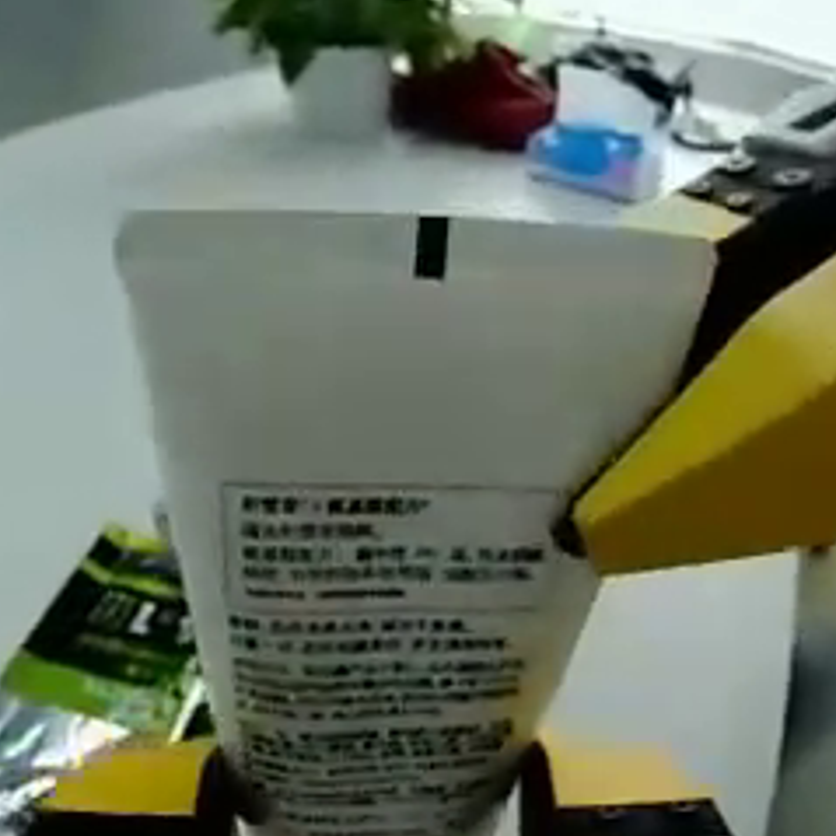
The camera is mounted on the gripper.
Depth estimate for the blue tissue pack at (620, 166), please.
Around 0.713m

